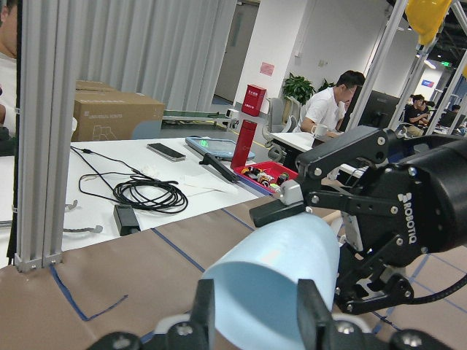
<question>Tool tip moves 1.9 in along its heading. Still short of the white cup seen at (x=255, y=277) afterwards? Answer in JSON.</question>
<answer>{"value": false}</answer>
